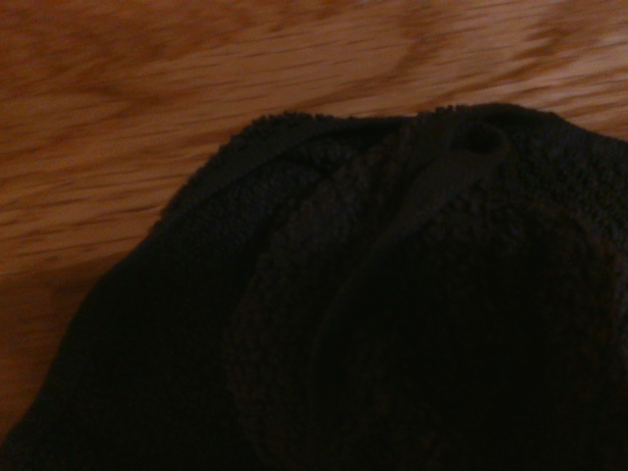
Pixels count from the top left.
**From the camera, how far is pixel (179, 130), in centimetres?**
Roughly 17.7 cm from the viewpoint.

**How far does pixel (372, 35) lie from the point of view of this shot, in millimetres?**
Maybe 180 mm.

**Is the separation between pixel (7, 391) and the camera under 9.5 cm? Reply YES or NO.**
NO

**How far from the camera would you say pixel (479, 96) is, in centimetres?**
17.8 cm or so.

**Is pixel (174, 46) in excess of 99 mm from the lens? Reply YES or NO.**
YES

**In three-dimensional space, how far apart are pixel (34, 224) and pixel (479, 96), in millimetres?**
Roughly 136 mm in a straight line.

